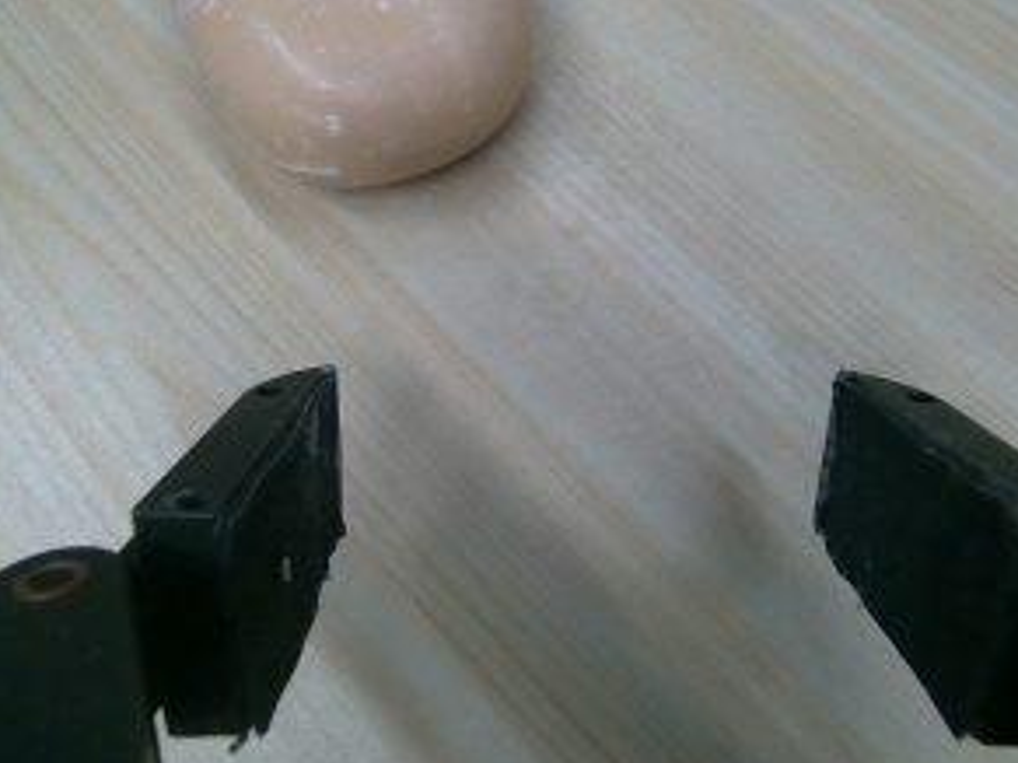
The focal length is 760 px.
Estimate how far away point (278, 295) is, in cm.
13.1
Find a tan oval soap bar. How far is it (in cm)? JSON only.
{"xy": [355, 36], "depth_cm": 11.3}
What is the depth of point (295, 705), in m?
0.116
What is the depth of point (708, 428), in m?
0.124
